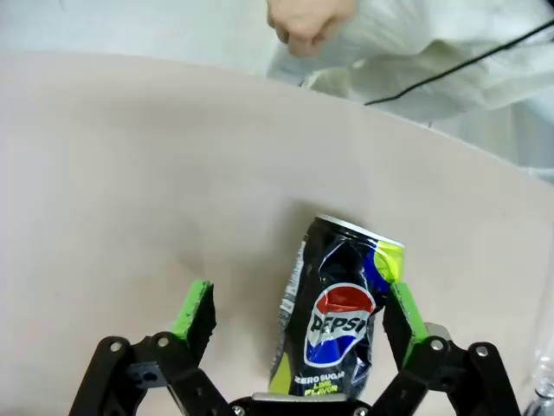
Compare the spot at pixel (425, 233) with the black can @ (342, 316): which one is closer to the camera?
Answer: The black can @ (342, 316) is the nearer one.
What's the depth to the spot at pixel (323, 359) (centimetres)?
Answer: Depth: 12.8 centimetres.
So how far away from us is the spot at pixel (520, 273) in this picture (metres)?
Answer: Around 0.241 metres.
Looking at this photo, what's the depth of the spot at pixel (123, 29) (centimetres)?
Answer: About 81.4 centimetres.
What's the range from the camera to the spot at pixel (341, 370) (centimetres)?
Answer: The depth is 12.9 centimetres.
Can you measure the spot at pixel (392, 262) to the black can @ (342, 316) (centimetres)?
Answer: Approximately 3.3 centimetres.
